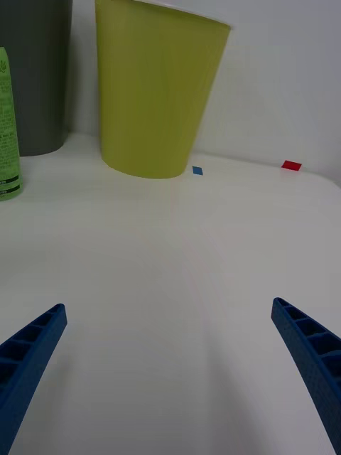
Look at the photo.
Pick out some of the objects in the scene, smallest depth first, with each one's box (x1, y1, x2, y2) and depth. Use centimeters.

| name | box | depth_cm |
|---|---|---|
| dark gray bin | [0, 0, 72, 156] | 35.6 |
| yellow plastic bin | [96, 0, 231, 178] | 36.3 |

